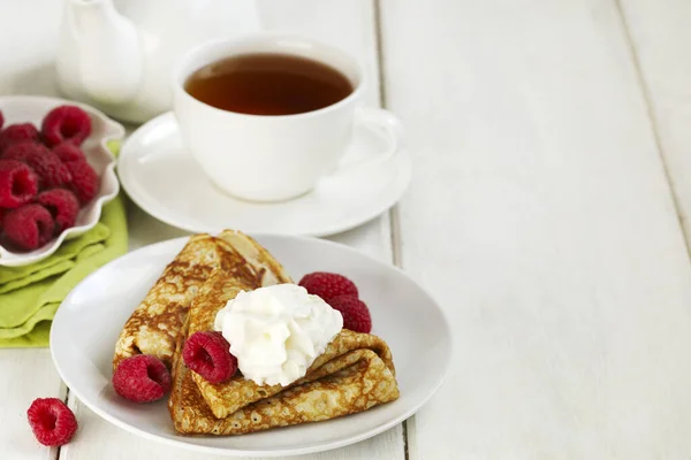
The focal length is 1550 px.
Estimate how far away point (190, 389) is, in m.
0.643
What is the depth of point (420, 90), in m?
0.962
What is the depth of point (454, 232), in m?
0.819
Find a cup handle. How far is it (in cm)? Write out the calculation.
Pixel: (379, 125)
Edge pixels: (362, 166), (388, 112)
Span in pixels = √((388 - 362)² + (166 - 112)²) = 60 px
Physical span ≈ 3.4 cm
Depth = focal length · physical span / span in pixels = 1550 · 3.4 / 60 = 87.8 cm
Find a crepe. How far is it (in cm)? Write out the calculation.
Pixel: (276, 405)
Edge pixels: (173, 377), (396, 384)
Span in pixels = √((396 - 173)² + (384 - 377)²) = 223 px
Physical span ≈ 9.3 cm
Depth = focal length · physical span / span in pixels = 1550 · 9.3 / 223 = 64.6 cm
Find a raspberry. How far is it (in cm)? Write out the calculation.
Pixel: (328, 285)
Edge pixels: (300, 281), (356, 289)
Span in pixels = √((356 - 300)² + (289 - 281)²) = 57 px
Physical span ≈ 2.6 cm
Depth = focal length · physical span / span in pixels = 1550 · 2.6 / 57 = 70.7 cm
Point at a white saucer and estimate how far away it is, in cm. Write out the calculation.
Pixel: (219, 212)
Edge pixels: (120, 179), (399, 198)
Span in pixels = √((399 - 120)² + (198 - 179)²) = 280 px
Physical span ≈ 14.7 cm
Depth = focal length · physical span / span in pixels = 1550 · 14.7 / 280 = 81.4 cm
